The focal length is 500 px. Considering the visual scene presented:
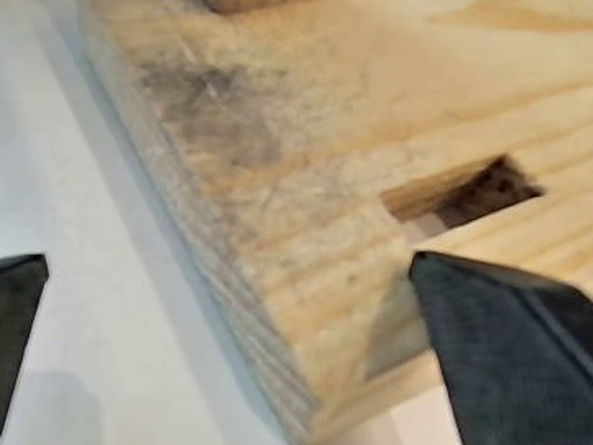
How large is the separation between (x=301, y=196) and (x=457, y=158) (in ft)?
0.148

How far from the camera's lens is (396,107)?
0.486ft

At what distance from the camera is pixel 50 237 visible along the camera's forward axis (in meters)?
0.133

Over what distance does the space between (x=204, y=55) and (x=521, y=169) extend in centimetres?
9.3

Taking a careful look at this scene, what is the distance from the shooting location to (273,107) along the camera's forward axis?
140 millimetres

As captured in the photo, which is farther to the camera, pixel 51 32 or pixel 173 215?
pixel 51 32

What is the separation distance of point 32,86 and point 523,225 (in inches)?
6.34

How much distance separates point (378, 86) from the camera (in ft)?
0.501

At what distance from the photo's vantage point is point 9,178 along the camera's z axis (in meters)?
0.143

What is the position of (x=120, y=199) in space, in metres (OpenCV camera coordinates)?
(-0.053, -0.007, 0.146)

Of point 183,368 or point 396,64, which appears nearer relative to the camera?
point 183,368

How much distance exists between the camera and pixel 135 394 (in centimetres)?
11.3

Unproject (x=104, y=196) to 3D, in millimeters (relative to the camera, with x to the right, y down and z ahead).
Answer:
(-59, -8, 146)

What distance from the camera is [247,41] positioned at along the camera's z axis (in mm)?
157

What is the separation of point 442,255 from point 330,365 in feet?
0.095

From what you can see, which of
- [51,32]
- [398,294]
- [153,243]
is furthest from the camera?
[51,32]

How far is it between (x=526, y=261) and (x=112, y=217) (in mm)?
108

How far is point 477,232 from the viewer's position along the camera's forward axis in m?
0.125

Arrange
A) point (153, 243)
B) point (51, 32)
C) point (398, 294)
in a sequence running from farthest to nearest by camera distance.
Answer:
1. point (51, 32)
2. point (153, 243)
3. point (398, 294)

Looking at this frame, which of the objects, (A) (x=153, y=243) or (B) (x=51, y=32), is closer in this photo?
(A) (x=153, y=243)

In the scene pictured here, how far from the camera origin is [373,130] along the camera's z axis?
0.140 m

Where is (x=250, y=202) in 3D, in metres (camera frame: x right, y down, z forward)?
(-0.011, -0.005, 0.118)

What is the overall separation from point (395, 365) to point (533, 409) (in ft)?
0.118
